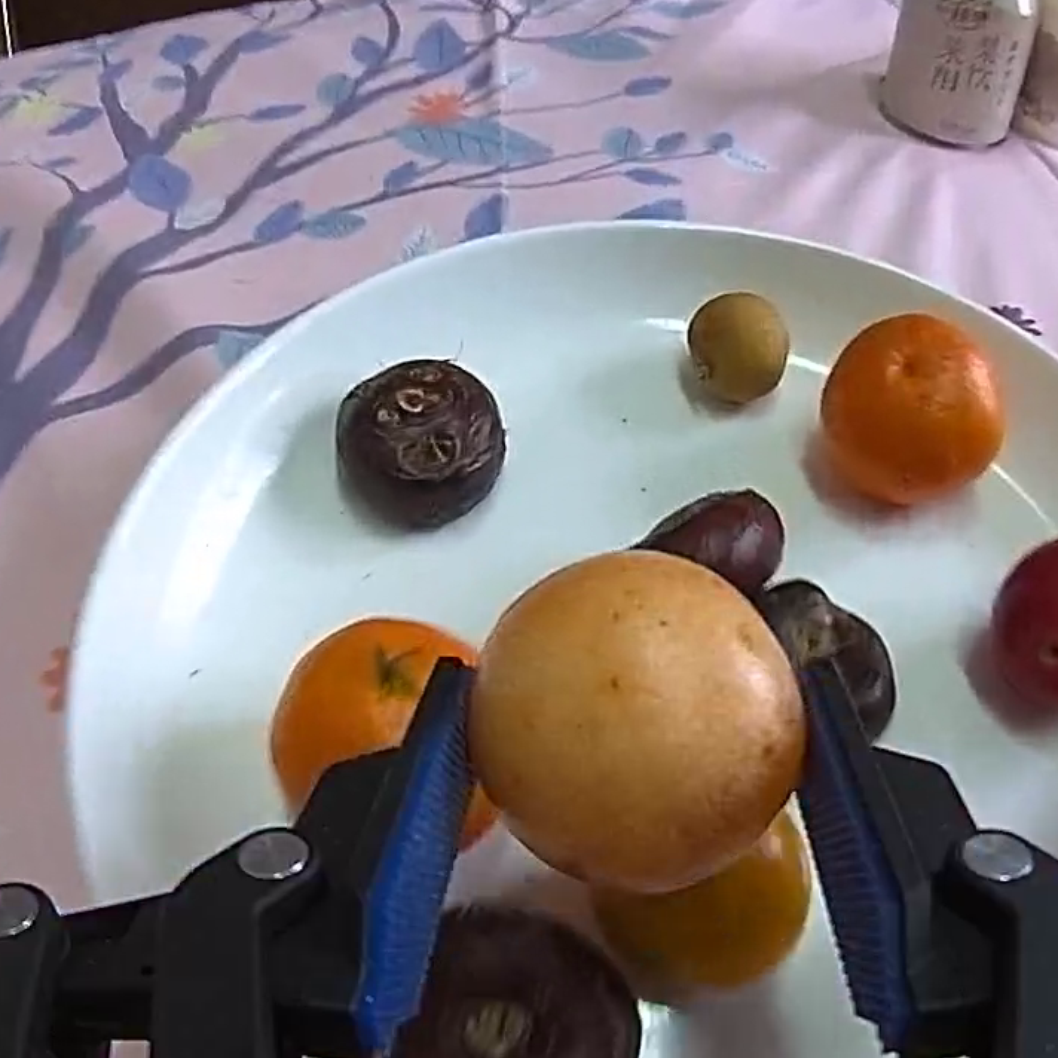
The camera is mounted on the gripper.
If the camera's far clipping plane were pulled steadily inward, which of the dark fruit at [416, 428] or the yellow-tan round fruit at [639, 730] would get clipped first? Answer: the dark fruit
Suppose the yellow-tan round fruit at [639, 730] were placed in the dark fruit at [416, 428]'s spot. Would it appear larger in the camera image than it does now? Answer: no
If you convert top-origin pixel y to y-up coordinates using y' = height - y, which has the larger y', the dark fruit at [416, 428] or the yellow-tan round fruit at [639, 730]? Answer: the dark fruit
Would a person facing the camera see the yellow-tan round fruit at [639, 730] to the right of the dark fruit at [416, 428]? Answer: no
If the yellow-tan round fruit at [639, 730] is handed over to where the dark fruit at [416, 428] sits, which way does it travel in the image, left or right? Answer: left
